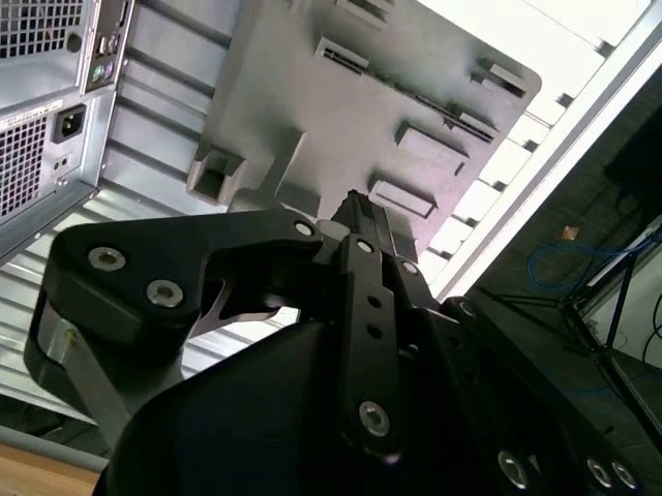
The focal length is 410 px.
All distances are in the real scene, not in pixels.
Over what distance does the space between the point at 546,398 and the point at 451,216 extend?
282 millimetres

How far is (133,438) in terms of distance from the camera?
0.055 metres

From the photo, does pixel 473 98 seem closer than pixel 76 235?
No

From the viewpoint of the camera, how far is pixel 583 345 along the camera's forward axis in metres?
1.117

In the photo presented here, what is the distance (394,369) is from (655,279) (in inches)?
57.53

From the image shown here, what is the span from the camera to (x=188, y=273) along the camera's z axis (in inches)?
3.28

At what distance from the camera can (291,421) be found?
0.068m

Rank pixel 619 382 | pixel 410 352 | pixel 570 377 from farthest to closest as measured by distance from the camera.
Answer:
pixel 570 377 > pixel 619 382 > pixel 410 352

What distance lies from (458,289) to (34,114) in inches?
14.24

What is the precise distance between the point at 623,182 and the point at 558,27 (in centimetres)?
109.3

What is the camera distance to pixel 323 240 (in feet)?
0.400

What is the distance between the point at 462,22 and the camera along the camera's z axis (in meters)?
0.282

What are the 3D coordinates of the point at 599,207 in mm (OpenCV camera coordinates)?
(793, -110, 1193)

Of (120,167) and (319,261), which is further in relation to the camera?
(120,167)

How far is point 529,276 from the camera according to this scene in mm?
1329

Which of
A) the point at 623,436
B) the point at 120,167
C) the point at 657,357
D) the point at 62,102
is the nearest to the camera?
the point at 62,102

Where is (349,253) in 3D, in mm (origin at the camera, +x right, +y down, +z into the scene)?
(5, 3, 115)

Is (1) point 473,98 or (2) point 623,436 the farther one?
(2) point 623,436

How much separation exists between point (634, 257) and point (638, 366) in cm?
52.6

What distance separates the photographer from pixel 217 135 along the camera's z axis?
1.089 ft

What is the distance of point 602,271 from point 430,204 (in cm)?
94.2

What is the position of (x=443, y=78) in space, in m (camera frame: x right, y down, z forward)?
(0.083, -0.122, 0.298)

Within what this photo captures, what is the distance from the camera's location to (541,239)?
126.1 cm
